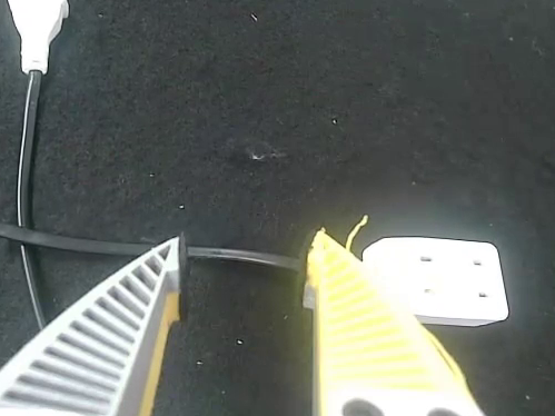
> what is distance of the white outlet socket located at (440, 280) to the camera
190 millimetres
> Estimate the distance from the camera to pixel (236, 117).
221 millimetres
> Find the depth of pixel (273, 294).
191 millimetres
> At what distance from the camera does pixel (38, 124) appear?
196 millimetres
> If I drew a straight line from the white outlet socket located at (440, 280) to pixel (315, 185), how long would it be?
61 millimetres
> Depth of pixel (446, 251) from the viewer?
196 millimetres
